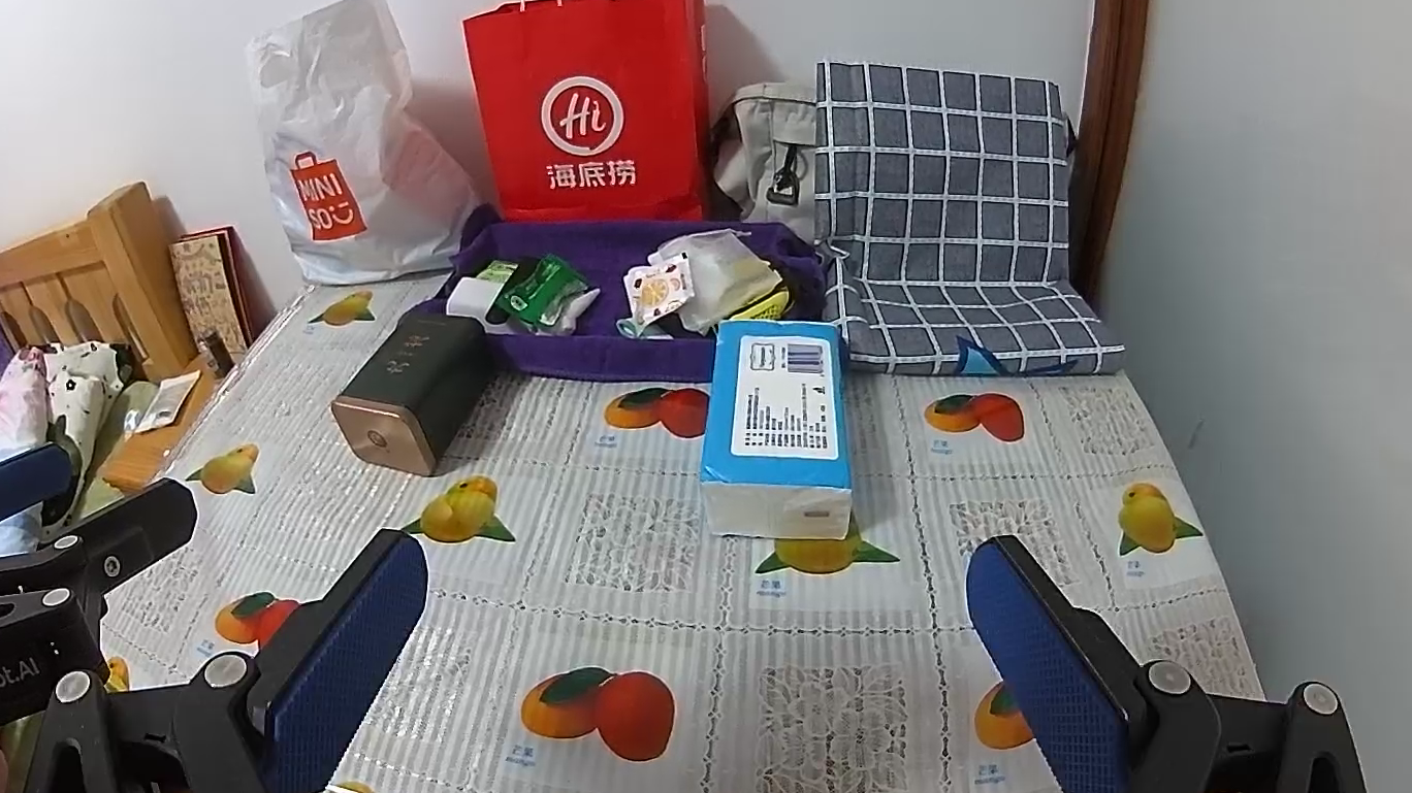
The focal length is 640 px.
Query: Does the blue tissue pack fit in 5 inches of space side to side?
Result: yes
Query: Quick check: how far is the worktop seen at (790,695) from the blue tissue pack seen at (776,422)?
Result: 6.6 inches
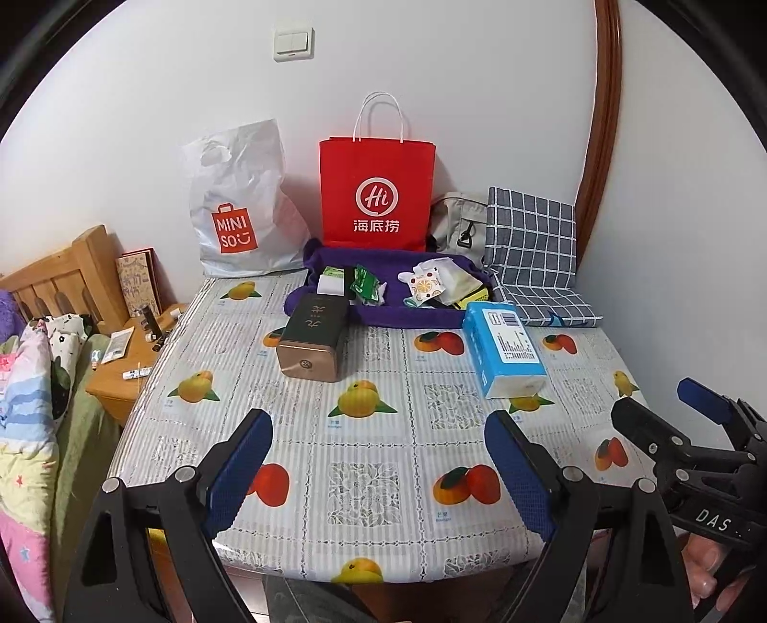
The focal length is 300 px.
Query: Does the dark tin fit in 4.9 inches of space side to side?
Result: yes
Query: Quick check: how far is the dark tin seen at (314,337) from the red paper bag seen at (377,191)?
Result: 13.6 inches
